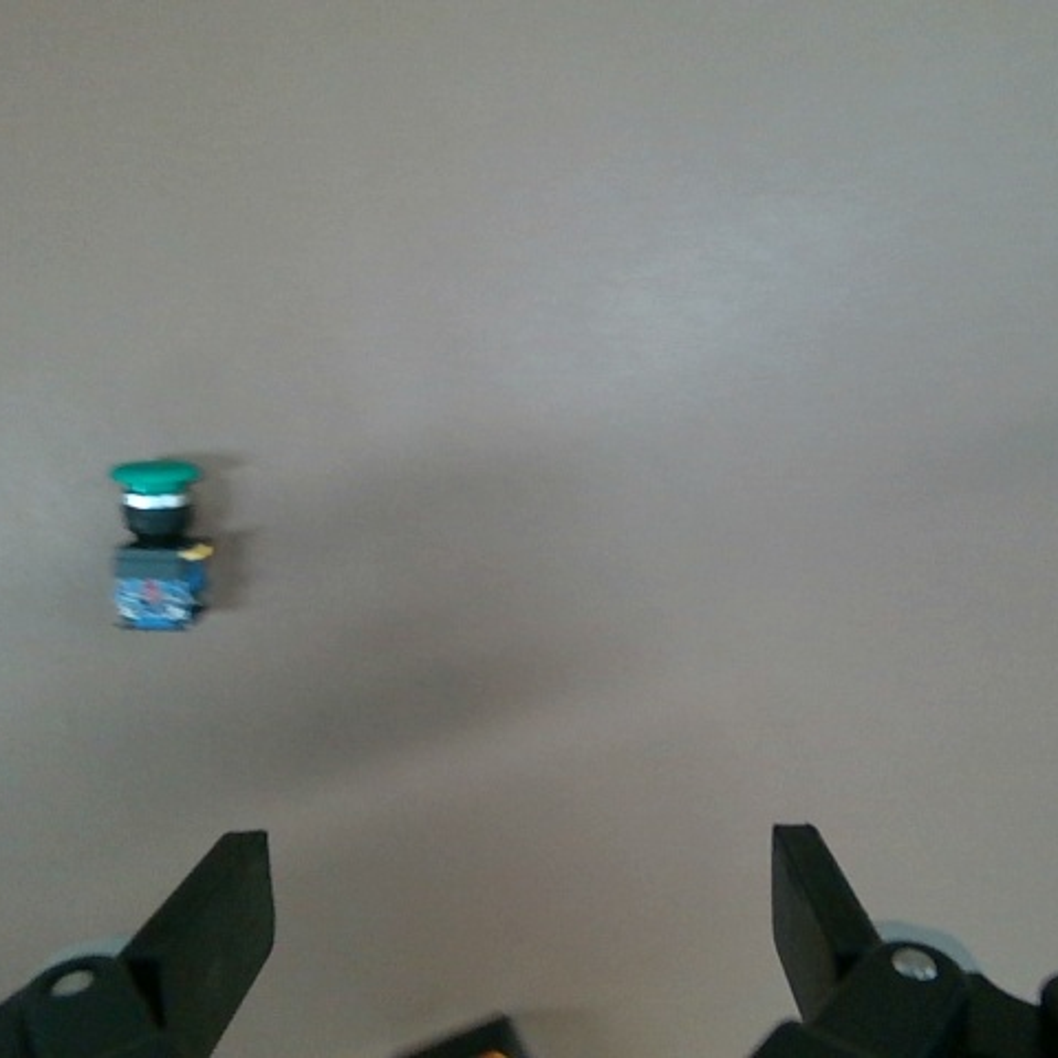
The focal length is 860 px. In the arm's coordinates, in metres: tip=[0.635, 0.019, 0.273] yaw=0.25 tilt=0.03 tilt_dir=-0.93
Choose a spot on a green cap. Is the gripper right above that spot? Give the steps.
Green cap: pixel (159, 474)
Spot straight below the gripper: (545, 570)
Offset right in the picture ≈ -0.179 m
Offset up in the picture ≈ 0.054 m
Picture right, in the arm's axes = (cos(yaw), sin(yaw)) = (cos(0.25), sin(0.25)) = (0.969, 0.247)
Picture up, in the arm's axes = (-sin(yaw), cos(yaw)) = (-0.247, 0.969)
Move = offset right × picture right + offset up × picture up = -0.179 × (0.969, 0.247) + 0.054 × (-0.247, 0.969) = (-0.187, 0.008) m
New position = tip + move = (0.635, 0.019) + (-0.187, 0.008) = (0.448, 0.027) m
Length of the move = √((-0.187)² + 0.008²) = 0.187 m
Lined up (within 0.02 m)? 0.187 ≥ 0.02, so no
